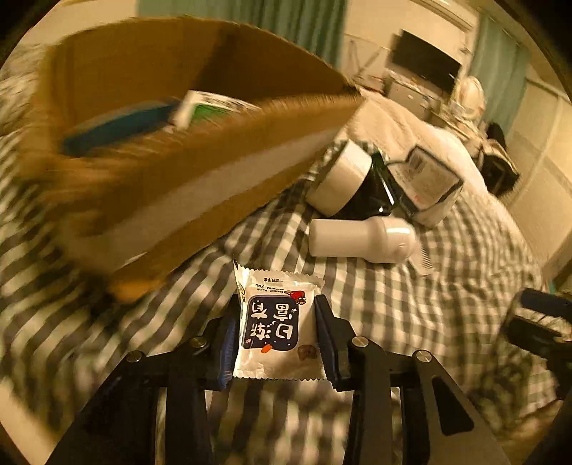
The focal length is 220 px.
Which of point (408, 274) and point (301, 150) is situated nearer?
point (301, 150)

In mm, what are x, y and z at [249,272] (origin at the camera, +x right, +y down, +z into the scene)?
(-15, 15, 119)

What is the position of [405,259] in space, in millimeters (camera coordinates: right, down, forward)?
(128, 15, 194)

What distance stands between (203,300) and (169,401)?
104mm

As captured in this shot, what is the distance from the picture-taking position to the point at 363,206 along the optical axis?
0.640 ft

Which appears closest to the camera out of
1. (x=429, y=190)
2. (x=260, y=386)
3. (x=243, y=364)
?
(x=243, y=364)

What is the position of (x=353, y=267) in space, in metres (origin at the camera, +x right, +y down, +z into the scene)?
(0.064, 0.019, 0.175)

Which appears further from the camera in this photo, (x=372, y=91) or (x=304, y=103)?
(x=372, y=91)

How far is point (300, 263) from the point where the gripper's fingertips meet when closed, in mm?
46

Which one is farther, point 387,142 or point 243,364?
point 387,142

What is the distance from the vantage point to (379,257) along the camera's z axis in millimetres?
174

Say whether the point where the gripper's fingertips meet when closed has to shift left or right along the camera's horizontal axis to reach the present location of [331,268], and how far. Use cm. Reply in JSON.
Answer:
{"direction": "right", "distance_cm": 4.3}

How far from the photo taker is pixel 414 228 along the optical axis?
0.725 ft

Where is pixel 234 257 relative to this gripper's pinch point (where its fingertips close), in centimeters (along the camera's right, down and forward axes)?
(-3.4, -2.5, 4.5)

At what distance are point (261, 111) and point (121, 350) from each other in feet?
0.545

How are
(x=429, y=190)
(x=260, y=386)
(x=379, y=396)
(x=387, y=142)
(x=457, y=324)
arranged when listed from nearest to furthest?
1. (x=379, y=396)
2. (x=260, y=386)
3. (x=457, y=324)
4. (x=429, y=190)
5. (x=387, y=142)

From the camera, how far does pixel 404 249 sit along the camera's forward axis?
0.558 ft

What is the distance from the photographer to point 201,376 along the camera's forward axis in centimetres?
6.2

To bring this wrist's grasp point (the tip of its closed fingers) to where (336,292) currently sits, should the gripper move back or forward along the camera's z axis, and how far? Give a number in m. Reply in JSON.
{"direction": "forward", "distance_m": 0.026}

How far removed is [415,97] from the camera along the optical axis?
4.398 feet

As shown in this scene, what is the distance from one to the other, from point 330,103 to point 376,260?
5.12 inches

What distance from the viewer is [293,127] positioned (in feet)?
0.328

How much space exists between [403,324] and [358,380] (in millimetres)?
115

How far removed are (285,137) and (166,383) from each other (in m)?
0.122

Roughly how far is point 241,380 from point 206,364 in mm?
60

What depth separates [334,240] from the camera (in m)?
0.169

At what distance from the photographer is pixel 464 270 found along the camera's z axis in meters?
0.173
